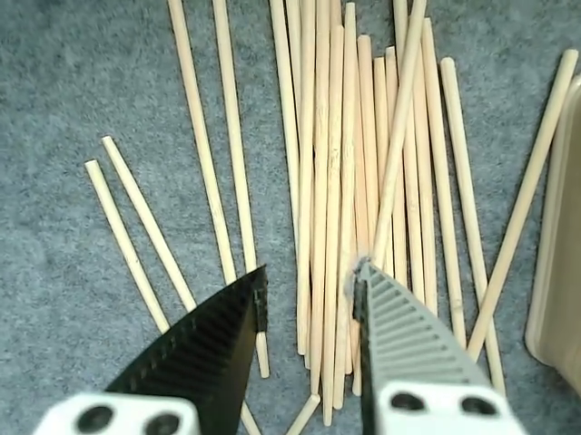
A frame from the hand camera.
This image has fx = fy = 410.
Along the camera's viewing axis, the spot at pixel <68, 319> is 21.6 centimeters out.
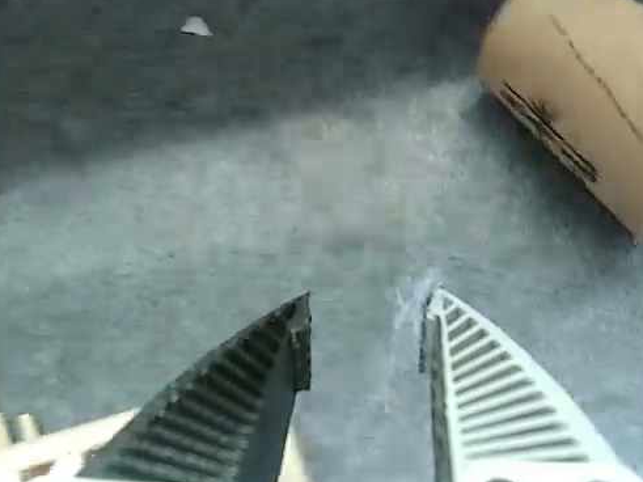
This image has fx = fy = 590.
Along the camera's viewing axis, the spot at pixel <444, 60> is 26.6 centimeters out.
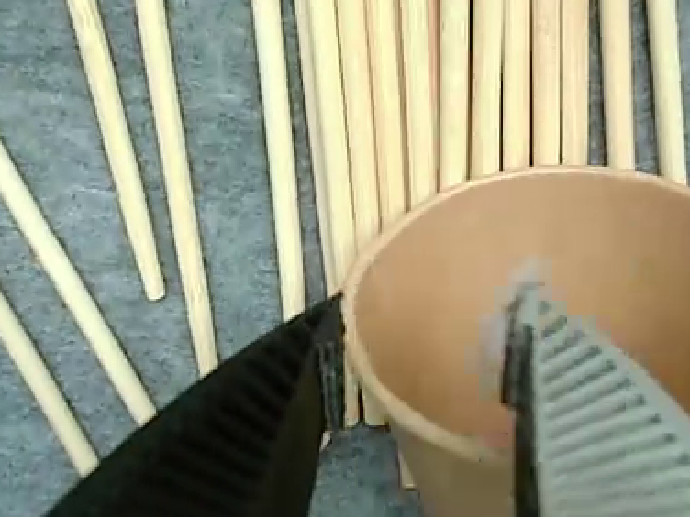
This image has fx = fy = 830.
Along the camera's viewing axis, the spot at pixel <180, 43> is 16.7 centimeters out.
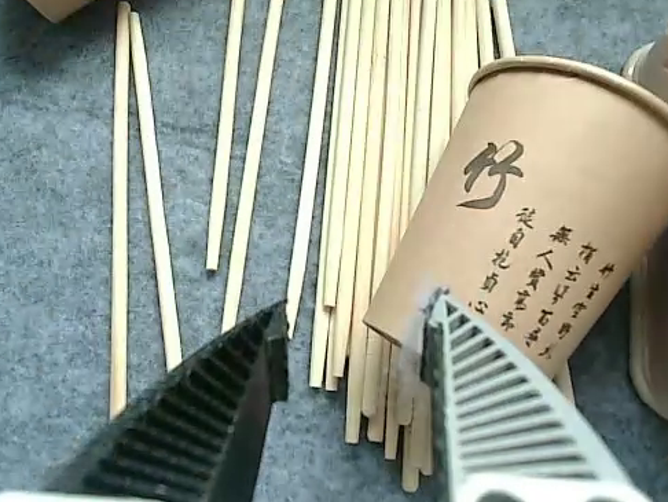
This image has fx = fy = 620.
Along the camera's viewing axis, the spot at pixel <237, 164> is 24.0 centimeters out.
